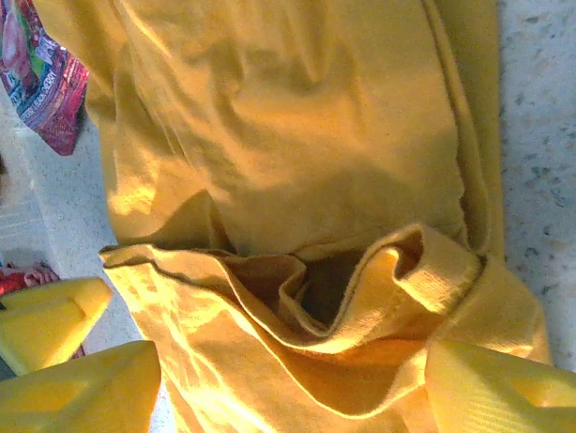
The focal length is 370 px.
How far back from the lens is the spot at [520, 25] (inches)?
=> 3.9 in
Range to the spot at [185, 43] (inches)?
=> 6.3 in
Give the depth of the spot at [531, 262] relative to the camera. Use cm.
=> 11.2 cm
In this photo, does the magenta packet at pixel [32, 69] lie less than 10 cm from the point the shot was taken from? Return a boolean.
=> false
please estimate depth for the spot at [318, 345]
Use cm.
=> 11.1 cm
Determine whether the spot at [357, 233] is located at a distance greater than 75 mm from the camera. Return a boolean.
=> true
